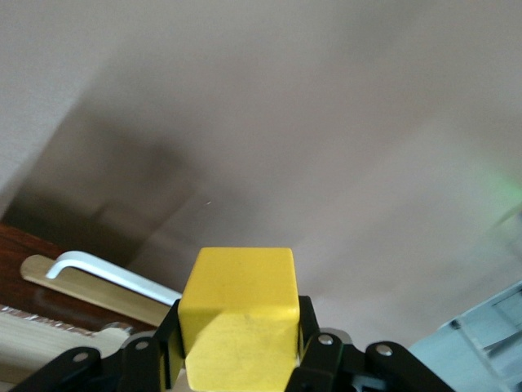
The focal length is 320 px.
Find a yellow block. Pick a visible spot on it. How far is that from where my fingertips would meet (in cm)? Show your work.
Where the fingertips would meet: at (242, 312), depth ≈ 16.4 cm
Yellow block: at (238, 312), depth ≈ 12.9 cm
Forward = object depth - fingertip depth = 12.9 - 16.4 = -3.5 cm
Right of the fingertips ≈ 0.1 cm
Down from the fingertips ≈ -1.3 cm
Total distance = √(forward² + right² + down²) = √((-3.5)² + 0.1² + (-1.3)²) = 3.7 cm
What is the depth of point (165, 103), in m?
0.354
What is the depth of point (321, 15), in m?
0.323
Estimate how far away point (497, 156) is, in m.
0.460
